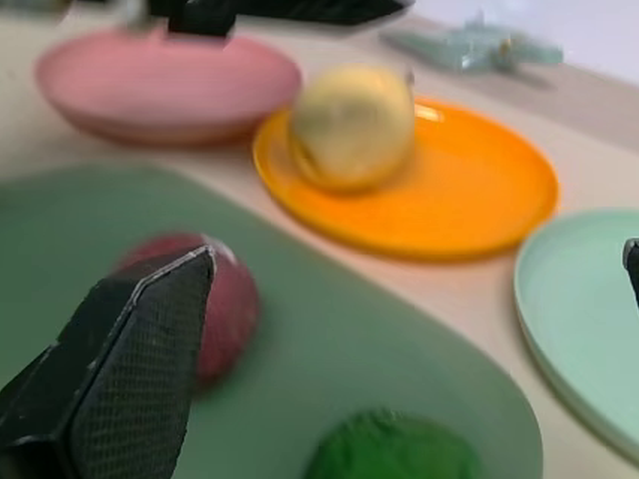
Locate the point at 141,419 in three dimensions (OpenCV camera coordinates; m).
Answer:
(-0.021, 0.022, 0.073)

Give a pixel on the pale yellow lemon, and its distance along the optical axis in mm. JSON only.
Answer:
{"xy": [350, 126], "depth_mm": 325}

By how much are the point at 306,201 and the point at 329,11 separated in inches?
5.53

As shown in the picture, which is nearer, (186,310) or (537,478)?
(186,310)

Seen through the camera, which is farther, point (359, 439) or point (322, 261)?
point (322, 261)

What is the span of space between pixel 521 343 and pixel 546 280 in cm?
4.7

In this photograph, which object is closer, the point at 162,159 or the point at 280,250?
the point at 280,250

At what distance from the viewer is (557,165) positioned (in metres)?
0.43

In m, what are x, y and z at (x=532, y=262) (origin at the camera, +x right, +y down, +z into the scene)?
(0.112, 0.012, 0.303)

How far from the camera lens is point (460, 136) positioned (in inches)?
16.55

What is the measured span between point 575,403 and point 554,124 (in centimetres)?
32.1

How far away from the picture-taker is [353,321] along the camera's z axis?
0.895 feet

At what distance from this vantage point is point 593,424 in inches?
9.01

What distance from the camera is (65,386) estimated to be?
63mm

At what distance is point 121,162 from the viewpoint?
0.37 metres

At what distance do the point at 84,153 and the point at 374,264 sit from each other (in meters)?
0.20

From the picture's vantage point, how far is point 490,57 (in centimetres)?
59.9

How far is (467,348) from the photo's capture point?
0.26m
